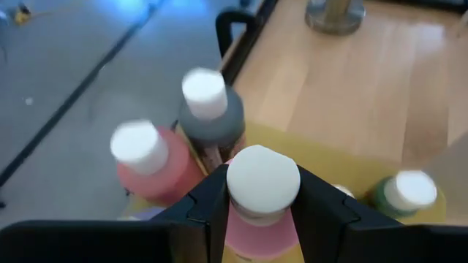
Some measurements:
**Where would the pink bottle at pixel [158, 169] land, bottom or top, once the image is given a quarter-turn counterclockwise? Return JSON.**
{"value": "bottom"}

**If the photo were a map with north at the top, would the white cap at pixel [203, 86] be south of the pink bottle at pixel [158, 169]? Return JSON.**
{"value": "no"}

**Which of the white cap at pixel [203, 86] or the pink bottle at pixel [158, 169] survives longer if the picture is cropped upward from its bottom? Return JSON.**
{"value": "the white cap"}

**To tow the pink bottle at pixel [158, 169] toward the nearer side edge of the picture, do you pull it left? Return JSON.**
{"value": "yes"}

